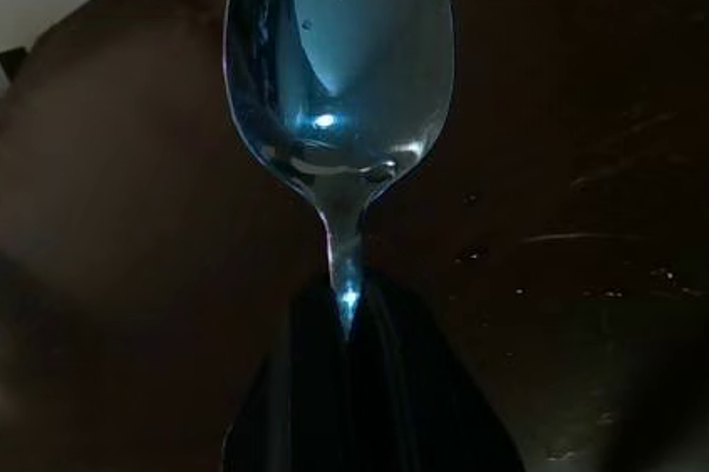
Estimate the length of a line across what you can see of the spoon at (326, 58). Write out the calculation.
True span ~ 4.3 cm
Opposite edges: (223, 58), (453, 58)
Apparent span = 453 - 223 = 230 px
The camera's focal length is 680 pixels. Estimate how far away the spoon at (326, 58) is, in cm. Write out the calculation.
Depth = focal length * true span / apparent span = 680 * 4.3 / 230 = 12.7 cm
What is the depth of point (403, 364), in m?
0.080
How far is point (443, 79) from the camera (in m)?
0.124
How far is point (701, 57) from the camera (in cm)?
19.6
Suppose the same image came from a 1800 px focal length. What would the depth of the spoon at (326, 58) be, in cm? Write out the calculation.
Depth = focal length * true span / apparent span = 1800 * 4.3 / 230 = 33.7 cm
